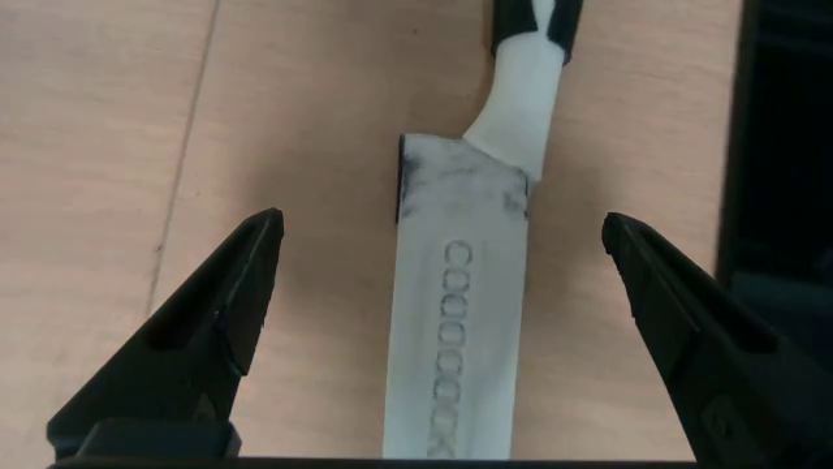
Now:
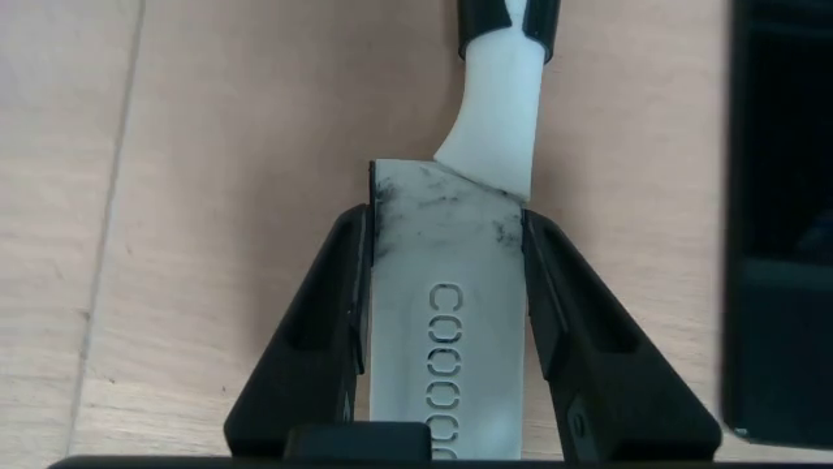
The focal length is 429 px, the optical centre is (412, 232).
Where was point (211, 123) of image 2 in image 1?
[272, 91]
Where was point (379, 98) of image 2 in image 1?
[418, 79]
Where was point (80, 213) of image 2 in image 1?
[157, 160]
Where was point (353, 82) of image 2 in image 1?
[397, 64]
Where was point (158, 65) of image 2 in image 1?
[230, 39]
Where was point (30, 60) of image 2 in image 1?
[125, 28]
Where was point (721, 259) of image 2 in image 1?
[714, 244]
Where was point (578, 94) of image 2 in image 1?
[595, 88]
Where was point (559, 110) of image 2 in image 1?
[577, 100]
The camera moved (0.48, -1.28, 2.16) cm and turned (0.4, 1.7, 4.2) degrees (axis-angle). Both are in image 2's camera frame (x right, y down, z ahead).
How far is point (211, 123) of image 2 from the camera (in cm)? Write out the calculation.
Match in image 1: (272, 91)
Lens distortion: small
Corrected for the turn = (272, 91) rotated by (-0.4, -1.7, -4.2) degrees = (248, 104)
Shift in x = 248 - 211 = 37 px
Pixels from centre = 248 - 412 = -164 px
Depth = (focal length * move right - pixels from centre * move ahead) / shift = (429 * 0.48 - (-164) * 2.16) / 37 = (205.92 - (-354.24)) / 37 = 560.16 / 37 = 15.1 cm
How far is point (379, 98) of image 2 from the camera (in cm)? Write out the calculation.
Match in image 1: (418, 79)
Lens distortion: small
Corrected for the turn = (418, 79) rotated by (-0.4, -1.7, -4.2) degrees = (394, 83)
Shift in x = 394 - 379 = 15 px
Pixels from centre = 394 - 412 = -18 px
Depth = (focal length * move right - pixels from centre * move ahead) / shift = (429 * 0.48 - (-18) * 2.16) / 15 = (205.92 - (-38.88)) / 15 = 244.8 / 15 = 16.3 cm
